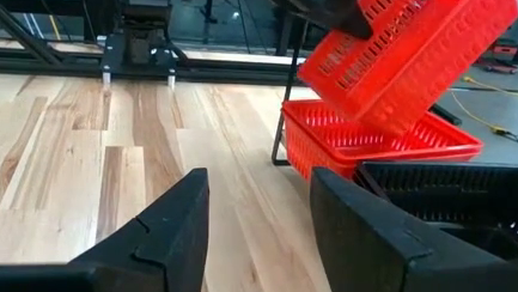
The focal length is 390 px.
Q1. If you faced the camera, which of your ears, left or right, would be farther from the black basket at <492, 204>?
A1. right

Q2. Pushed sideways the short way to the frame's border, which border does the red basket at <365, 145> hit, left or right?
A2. right

